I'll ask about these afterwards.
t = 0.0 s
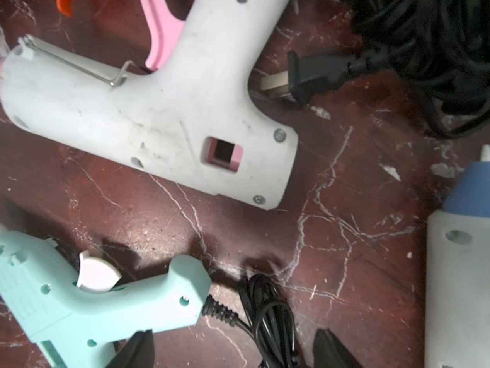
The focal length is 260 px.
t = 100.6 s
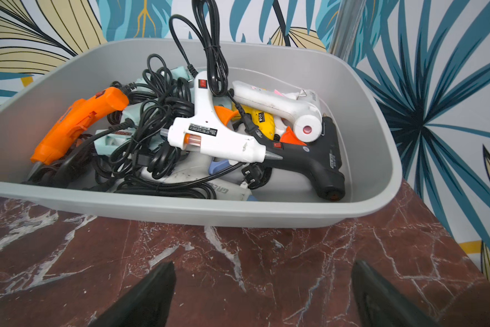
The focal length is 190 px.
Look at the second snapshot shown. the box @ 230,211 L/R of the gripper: left
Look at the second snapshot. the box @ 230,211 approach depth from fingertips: 6.0 cm
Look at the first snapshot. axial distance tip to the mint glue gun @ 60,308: 4.3 cm
